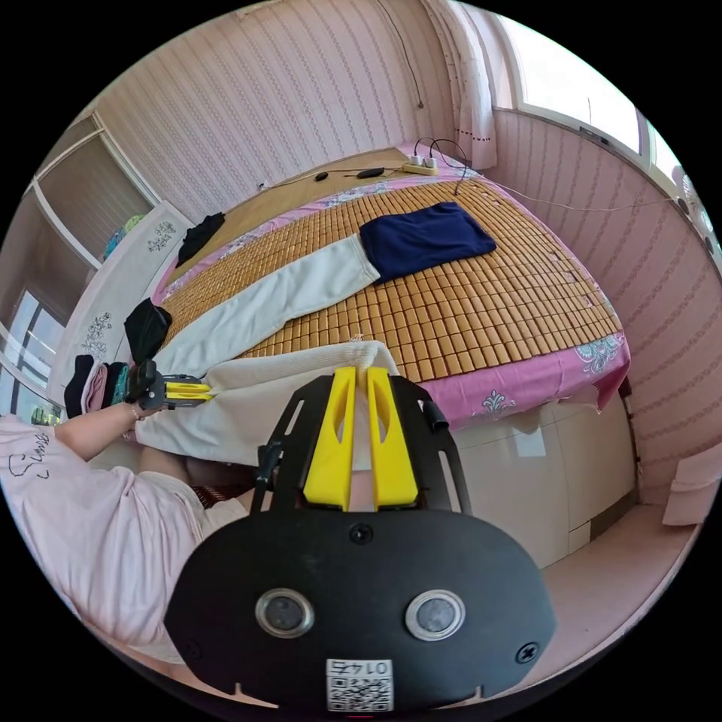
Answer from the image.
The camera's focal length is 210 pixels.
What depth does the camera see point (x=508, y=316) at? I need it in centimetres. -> 33.4 cm
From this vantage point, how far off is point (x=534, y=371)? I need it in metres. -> 0.289 m
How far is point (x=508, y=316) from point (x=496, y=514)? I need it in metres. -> 0.694 m
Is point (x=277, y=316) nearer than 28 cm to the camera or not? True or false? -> false
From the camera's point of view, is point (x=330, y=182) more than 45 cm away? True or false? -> true
